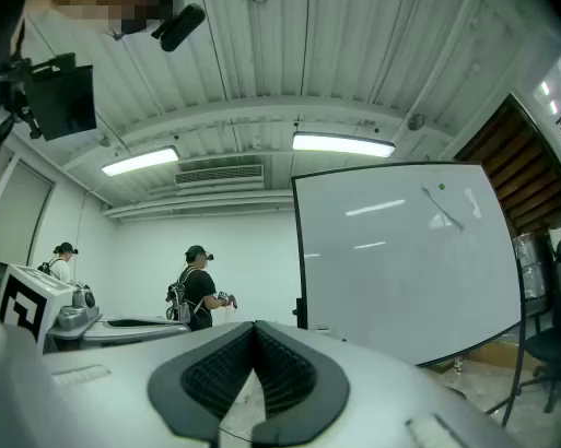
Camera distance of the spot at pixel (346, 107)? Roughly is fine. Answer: 1.4 m
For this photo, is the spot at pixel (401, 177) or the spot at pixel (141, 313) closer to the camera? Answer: The spot at pixel (401, 177)
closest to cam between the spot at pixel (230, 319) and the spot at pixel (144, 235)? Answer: The spot at pixel (230, 319)
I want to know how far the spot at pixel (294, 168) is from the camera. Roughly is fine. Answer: 2.5 m
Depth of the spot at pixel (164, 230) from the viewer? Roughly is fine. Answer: 2.7 m
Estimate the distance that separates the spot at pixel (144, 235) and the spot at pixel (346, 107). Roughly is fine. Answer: 3.8 m
